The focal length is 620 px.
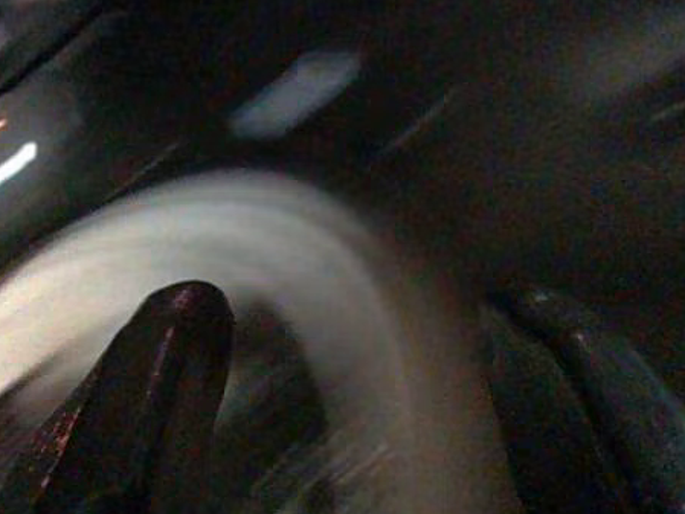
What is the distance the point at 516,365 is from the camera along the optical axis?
0.294ft

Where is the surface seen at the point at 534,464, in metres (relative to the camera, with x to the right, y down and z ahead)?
(0.025, 0.028, 0.085)

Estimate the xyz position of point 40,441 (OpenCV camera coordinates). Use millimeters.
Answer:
(-33, 20, 65)

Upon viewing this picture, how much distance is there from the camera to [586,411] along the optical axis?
0.236ft

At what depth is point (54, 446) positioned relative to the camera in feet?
0.209

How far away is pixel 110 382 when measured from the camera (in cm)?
7.2

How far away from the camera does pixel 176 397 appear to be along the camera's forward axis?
73 millimetres

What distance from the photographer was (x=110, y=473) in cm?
6.2

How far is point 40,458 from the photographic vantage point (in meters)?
0.063

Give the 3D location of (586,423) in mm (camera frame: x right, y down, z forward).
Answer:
(27, 19, 72)

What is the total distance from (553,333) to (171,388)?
0.048m

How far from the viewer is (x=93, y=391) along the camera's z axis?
71 mm

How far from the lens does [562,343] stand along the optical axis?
3.12 inches
